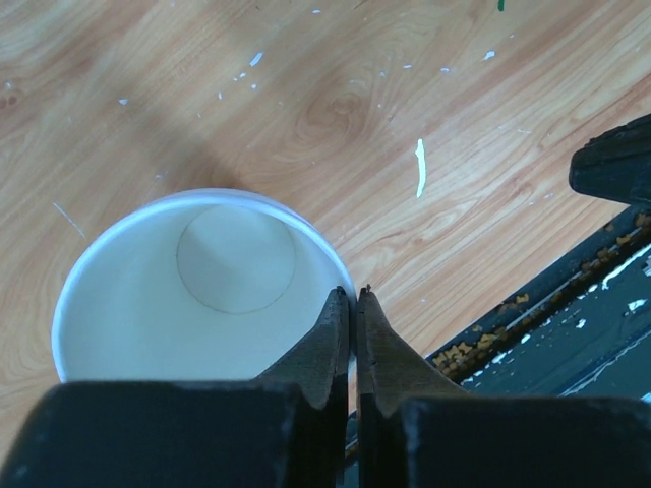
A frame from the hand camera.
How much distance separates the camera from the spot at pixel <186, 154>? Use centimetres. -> ~24.0 centimetres
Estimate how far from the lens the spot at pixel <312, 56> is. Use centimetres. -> ~22.9 centimetres
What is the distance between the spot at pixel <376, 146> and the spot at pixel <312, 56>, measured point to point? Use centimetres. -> ~5.8 centimetres
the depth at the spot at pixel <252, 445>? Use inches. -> ~1.2 inches
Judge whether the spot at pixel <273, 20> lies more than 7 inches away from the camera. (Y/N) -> Y
